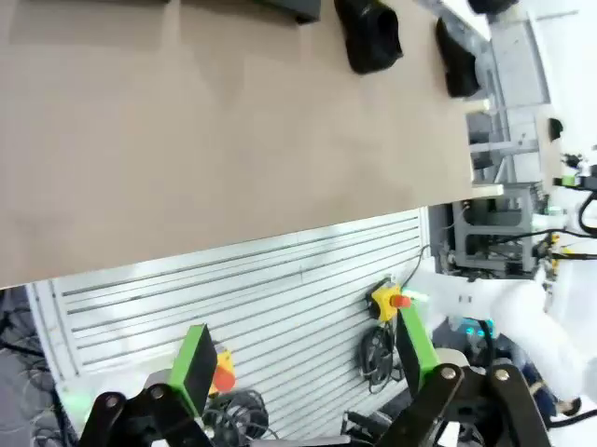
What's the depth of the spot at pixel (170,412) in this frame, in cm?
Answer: Around 9.2 cm
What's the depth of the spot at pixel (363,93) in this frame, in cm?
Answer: Around 63.8 cm
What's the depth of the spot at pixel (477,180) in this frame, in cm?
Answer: Around 288.8 cm
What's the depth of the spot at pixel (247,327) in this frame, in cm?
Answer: Around 64.8 cm
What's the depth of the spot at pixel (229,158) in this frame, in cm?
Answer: Around 46.3 cm
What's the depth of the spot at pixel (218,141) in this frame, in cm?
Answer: Around 45.1 cm
